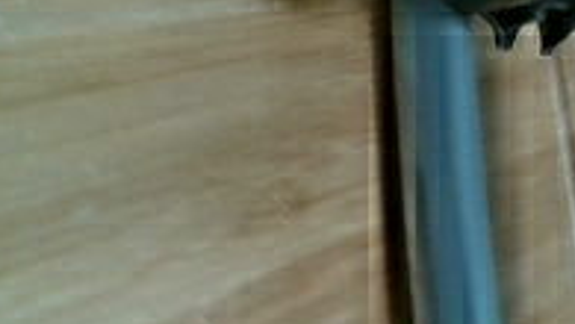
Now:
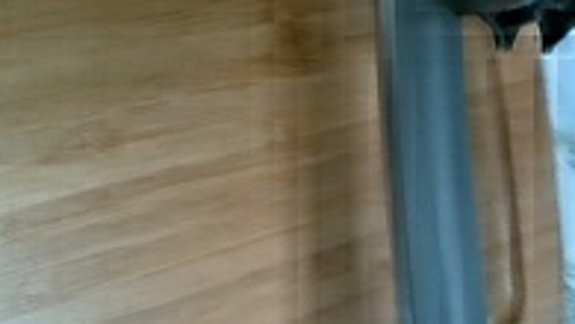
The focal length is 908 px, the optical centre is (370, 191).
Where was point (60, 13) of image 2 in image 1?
[244, 43]
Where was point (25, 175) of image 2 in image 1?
[222, 252]
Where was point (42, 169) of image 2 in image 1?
[238, 243]
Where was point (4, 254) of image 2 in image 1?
out of view
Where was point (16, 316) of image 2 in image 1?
out of view
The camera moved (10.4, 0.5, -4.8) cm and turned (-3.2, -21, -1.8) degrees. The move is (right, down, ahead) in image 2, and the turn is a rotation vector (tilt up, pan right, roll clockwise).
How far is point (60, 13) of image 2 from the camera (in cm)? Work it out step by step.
Same point in image 1: (244, 43)
Lens distortion: small
With the camera's turn undone = (244, 43) rotated by (3.2, 21, 1.8) degrees = (588, -12)
Parallax in x = 588 - 60 = 528 px
Pixels from centre = 588 - 370 = 218 px
Depth = (focal length · move right - pixels from centre · move ahead) / parallax = (908 · 10.4 - 218 · (-4.8)) / 528 = (9443.2 - (-1046.4)) / 528 = 10489.6 / 528 = 19.9 cm
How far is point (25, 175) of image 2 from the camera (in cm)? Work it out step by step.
Same point in image 1: (222, 252)
Lens distortion: small
With the camera's turn undone = (222, 252) rotated by (3.2, 21, 1.8) degrees = (558, 202)
Parallax in x = 558 - 25 = 533 px
Pixels from centre = 558 - 370 = 188 px
Depth = (focal length · move right - pixels from centre · move ahead) / parallax = (908 · 10.4 - 188 · (-4.8)) / 533 = (9443.2 - (-902.4)) / 533 = 10345.6 / 533 = 19.4 cm
